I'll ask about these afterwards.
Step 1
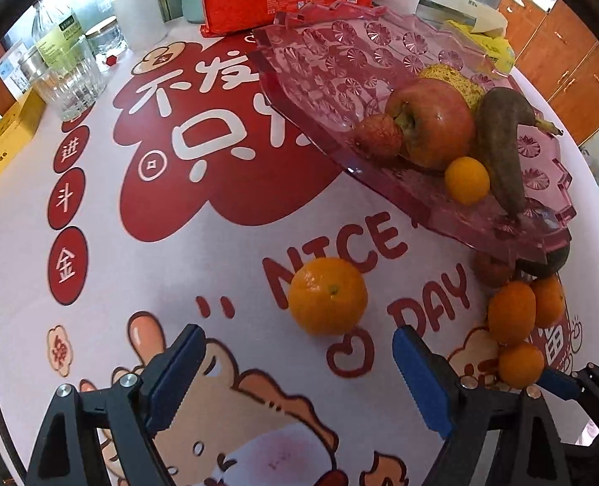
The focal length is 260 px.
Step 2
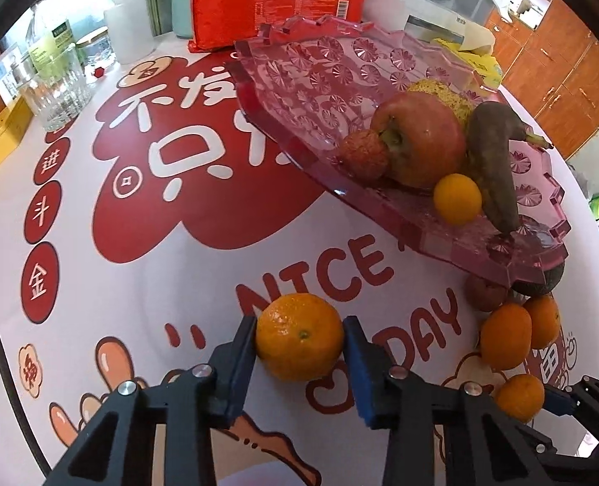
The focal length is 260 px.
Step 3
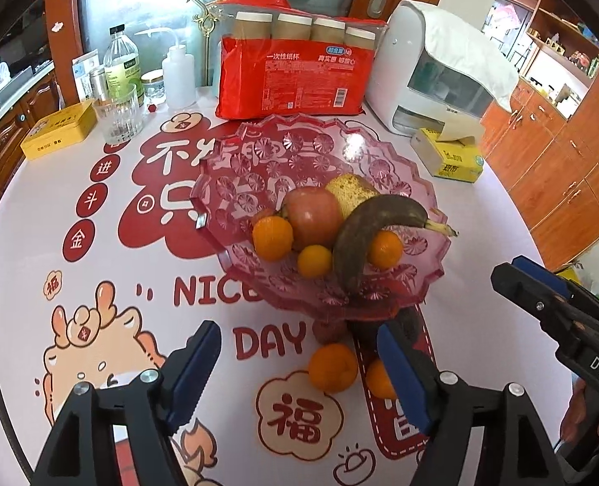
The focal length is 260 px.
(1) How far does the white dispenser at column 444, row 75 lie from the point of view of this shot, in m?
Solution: 0.352 m.
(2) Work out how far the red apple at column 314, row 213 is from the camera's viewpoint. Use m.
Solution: 0.242 m.
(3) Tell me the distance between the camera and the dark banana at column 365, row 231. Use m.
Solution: 0.228 m.
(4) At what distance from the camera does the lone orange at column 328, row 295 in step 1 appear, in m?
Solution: 0.115 m.
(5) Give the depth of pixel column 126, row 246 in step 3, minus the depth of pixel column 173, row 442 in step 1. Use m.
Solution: 0.140 m.
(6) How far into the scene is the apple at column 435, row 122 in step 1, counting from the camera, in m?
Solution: 0.130 m.
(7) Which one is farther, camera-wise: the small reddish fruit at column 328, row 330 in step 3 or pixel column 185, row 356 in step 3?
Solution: The small reddish fruit at column 328, row 330 in step 3.
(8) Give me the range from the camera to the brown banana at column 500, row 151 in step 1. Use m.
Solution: 0.121 m.
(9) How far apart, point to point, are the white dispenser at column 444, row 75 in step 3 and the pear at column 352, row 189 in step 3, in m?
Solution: 0.351 m.
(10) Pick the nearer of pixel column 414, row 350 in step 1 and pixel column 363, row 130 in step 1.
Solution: Pixel column 414, row 350 in step 1.
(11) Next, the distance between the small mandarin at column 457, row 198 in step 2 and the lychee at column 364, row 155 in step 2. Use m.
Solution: 0.060 m.
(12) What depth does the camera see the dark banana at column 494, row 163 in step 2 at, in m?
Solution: 0.120 m.
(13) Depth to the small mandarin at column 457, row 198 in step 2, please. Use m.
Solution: 0.128 m.
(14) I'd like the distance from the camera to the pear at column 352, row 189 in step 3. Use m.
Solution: 0.270 m.
